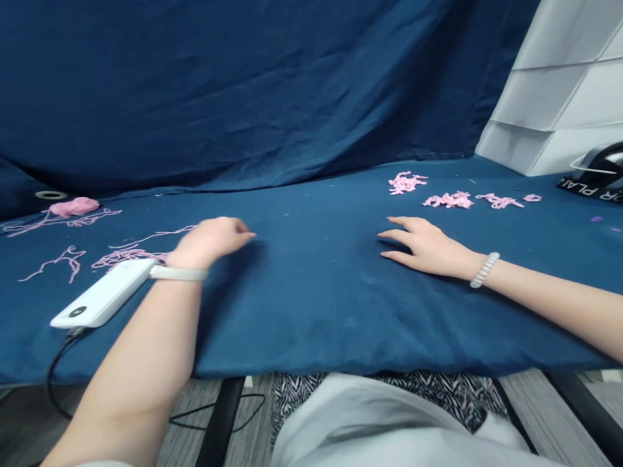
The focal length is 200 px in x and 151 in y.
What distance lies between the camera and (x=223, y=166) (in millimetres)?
680

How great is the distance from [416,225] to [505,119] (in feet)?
1.664

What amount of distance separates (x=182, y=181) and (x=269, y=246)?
22.24 inches

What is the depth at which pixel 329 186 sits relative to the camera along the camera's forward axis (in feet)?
1.999

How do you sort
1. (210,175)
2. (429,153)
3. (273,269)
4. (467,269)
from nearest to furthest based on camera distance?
(467,269), (273,269), (429,153), (210,175)

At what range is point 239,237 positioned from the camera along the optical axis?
0.322 meters

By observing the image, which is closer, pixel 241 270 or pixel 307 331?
pixel 307 331

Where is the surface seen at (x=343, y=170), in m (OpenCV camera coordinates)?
(0.106, -0.270, 0.651)

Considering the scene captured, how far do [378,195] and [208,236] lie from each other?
399 millimetres

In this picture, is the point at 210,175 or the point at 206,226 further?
the point at 210,175

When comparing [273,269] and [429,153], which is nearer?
[273,269]

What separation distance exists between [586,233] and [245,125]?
0.774m

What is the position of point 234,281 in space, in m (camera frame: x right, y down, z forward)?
(-0.122, 0.104, 0.344)

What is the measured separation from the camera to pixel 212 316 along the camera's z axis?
29.8 cm

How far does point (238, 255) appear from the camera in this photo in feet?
1.315

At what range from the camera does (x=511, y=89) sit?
433 mm

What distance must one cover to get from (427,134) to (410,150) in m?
0.074

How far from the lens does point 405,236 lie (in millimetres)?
284

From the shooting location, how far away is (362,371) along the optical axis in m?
0.208

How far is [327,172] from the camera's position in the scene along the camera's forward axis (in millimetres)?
642

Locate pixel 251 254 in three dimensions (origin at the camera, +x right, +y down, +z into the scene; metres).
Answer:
(-0.109, 0.052, 0.394)

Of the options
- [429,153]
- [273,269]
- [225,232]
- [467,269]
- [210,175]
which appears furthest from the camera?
[210,175]

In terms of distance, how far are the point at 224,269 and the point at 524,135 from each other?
750 millimetres
